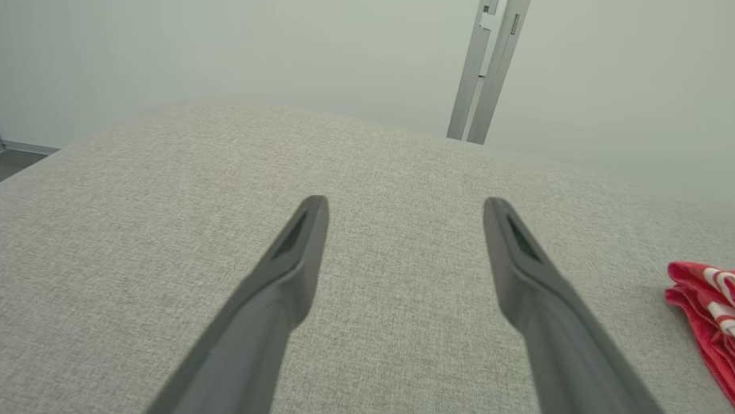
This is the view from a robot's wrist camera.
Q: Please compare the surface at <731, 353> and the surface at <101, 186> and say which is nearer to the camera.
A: The surface at <731, 353>
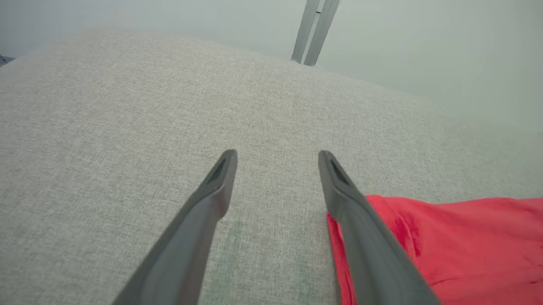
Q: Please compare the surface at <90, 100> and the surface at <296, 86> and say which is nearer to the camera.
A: The surface at <90, 100>
